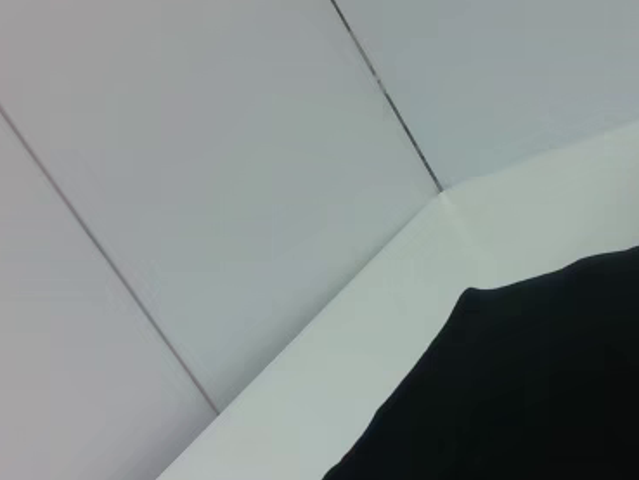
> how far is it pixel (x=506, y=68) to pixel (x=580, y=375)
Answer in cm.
51.2 centimeters
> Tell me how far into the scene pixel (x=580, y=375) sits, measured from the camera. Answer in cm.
61.9 centimeters
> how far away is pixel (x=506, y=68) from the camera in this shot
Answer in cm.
106.2 centimeters
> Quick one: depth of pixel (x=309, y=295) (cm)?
107.5 centimeters
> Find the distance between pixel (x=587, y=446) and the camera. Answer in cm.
54.3 centimeters
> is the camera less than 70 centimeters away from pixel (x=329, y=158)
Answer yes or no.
no
